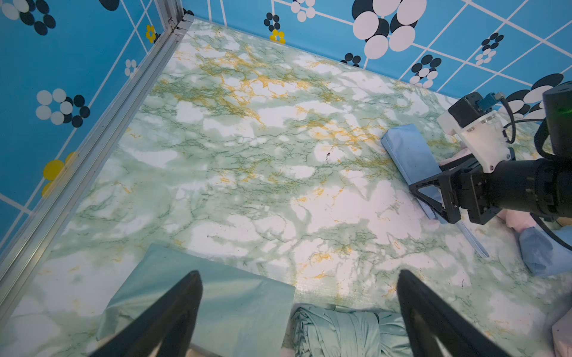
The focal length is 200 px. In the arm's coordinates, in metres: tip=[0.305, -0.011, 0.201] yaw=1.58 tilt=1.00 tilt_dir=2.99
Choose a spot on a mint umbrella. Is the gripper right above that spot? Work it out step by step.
Mint umbrella: pixel (337, 334)
Where the gripper would land: (262, 285)
Gap right in the image: about 0.085 m
Gap up in the image: about -0.045 m
Image right, in the arm's axes = (cos(yaw), sin(yaw)) = (cos(1.58), sin(1.58)) = (-0.009, 1.000)
Image up, in the arm's axes = (-sin(yaw), cos(yaw)) = (-1.000, -0.009)
Move = gap right * image right + gap up * image up = 0.085 * (-0.009, 1.000) + (-0.045) * (-1.000, -0.009) = (0.044, 0.085) m
Goal = tip + move = (0.305, -0.011) + (0.044, 0.085) = (0.349, 0.074) m
Distance to move = sqrt(0.044^2 + 0.085^2) = 0.096 m
Lined up (within 0.02 m)? 0.096 >= 0.02, so no
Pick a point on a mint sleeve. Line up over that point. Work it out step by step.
Mint sleeve: pixel (244, 306)
Where the gripper would land: (262, 285)
Gap right in the image: about -0.018 m
Gap up in the image: about -0.019 m
Image right, in the arm's axes = (cos(yaw), sin(yaw)) = (cos(1.58), sin(1.58)) = (-0.009, 1.000)
Image up, in the arm's axes = (-sin(yaw), cos(yaw)) = (-1.000, -0.009)
Move = gap right * image right + gap up * image up = -0.018 * (-0.009, 1.000) + (-0.019) * (-1.000, -0.009) = (0.019, -0.018) m
Goal = tip + move = (0.305, -0.011) + (0.019, -0.018) = (0.324, -0.029) m
Distance to move = sqrt(0.019^2 + (-0.018)^2) = 0.026 m
Lined up before moving (within 0.02 m)? 0.026 >= 0.02, so no
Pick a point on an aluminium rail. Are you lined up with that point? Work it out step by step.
Aluminium rail: pixel (77, 161)
Where the gripper would land: (262, 285)
Gap right in the image: about -0.289 m
Gap up in the image: about 0.157 m
Image right, in the arm's axes = (cos(yaw), sin(yaw)) = (cos(1.58), sin(1.58)) = (-0.009, 1.000)
Image up, in the arm's axes = (-sin(yaw), cos(yaw)) = (-1.000, -0.009)
Move = gap right * image right + gap up * image up = -0.289 * (-0.009, 1.000) + 0.157 * (-1.000, -0.009) = (-0.154, -0.290) m
Goal = tip + move = (0.305, -0.011) + (-0.154, -0.290) = (0.151, -0.301) m
Distance to move = sqrt((-0.154)^2 + (-0.290)^2) = 0.328 m
Lined up (within 0.02 m)? 0.328 >= 0.02, so no
